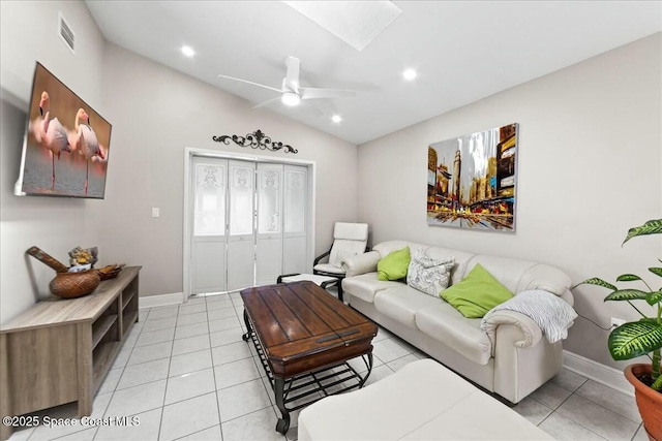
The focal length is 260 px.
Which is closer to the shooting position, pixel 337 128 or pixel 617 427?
pixel 617 427

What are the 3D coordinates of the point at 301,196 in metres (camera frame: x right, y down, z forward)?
(-0.53, -0.43, 4.59)

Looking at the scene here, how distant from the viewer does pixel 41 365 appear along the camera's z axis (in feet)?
5.01

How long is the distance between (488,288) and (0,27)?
3.67m

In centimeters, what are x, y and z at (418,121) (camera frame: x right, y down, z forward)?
(118, -134, 346)

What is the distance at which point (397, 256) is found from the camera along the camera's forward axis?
10.3ft

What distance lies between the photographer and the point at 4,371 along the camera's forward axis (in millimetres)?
1429

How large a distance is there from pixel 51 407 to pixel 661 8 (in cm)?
449

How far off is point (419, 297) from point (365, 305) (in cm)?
72

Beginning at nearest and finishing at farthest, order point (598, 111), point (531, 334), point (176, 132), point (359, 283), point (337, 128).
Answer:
point (531, 334)
point (598, 111)
point (359, 283)
point (176, 132)
point (337, 128)

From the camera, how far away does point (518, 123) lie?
2.43m

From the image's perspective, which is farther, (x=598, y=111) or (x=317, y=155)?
(x=317, y=155)

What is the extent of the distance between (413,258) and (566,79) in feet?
6.81

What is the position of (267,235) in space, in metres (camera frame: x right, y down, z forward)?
(-1.07, 0.26, 4.32)

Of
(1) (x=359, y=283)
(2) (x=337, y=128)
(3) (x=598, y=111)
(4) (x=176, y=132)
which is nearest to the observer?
(3) (x=598, y=111)

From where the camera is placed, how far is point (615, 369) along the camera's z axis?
1.89 meters

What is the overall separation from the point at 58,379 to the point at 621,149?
4.08m

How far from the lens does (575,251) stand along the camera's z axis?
2.09 metres

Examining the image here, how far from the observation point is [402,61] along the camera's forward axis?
241cm

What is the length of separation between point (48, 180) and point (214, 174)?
2.19 m

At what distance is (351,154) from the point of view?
4840 mm

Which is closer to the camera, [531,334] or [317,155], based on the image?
[531,334]

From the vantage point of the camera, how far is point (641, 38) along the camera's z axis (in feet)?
5.76
